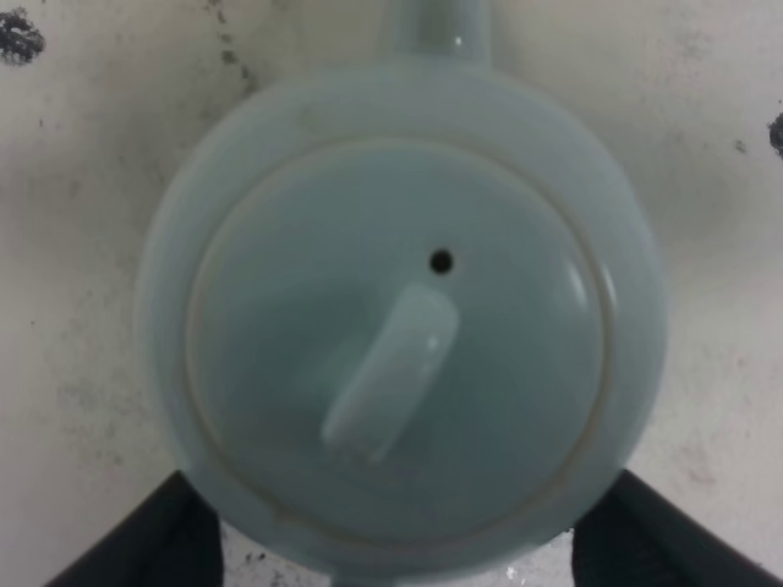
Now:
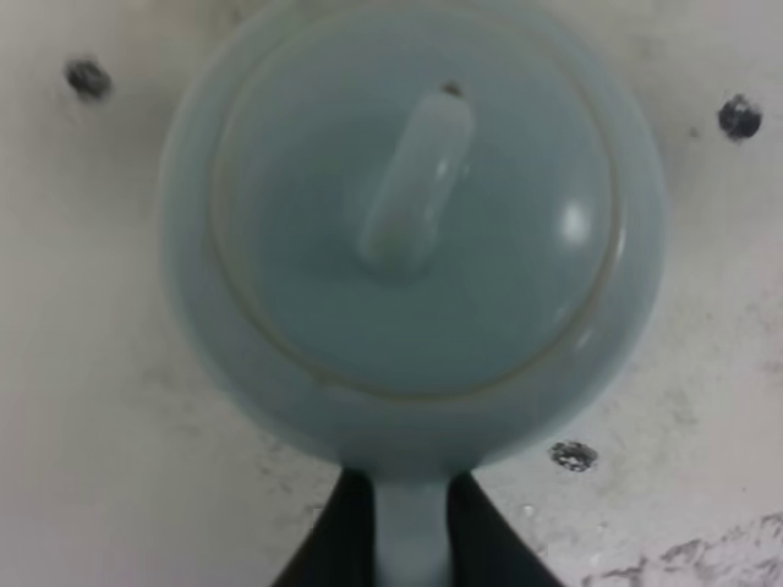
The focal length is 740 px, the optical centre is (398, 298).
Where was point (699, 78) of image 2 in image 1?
[751, 84]
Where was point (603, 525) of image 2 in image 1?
out of view
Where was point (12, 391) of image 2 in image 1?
out of view
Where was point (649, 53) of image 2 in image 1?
[694, 49]
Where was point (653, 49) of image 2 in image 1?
[700, 45]
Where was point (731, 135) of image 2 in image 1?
[779, 152]
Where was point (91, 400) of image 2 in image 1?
out of view
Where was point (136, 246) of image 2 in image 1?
[67, 242]
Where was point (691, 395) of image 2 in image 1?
[712, 452]
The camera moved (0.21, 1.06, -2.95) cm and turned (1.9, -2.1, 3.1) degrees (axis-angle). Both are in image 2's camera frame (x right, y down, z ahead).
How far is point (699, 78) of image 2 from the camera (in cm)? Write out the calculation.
In image 1: (751, 84)
Lens distortion: small
With the camera's turn undone = (751, 84) rotated by (-1.9, 2.1, -3.1) degrees = (770, 87)
Shift in x = 770 - 699 = 71 px
Pixels from centre = 770 - 398 = 372 px
Depth = (focal length · move right - pixels from centre · move ahead) / shift = (740 · 0.21 - 372 · (-2.95)) / 71 = (155.4 - (-1097.4)) / 71 = 1252.8 / 71 = 17.6 cm
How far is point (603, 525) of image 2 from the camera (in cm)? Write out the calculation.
In image 1: out of view, so can't triangulate
Depth ≈ 19.5 cm
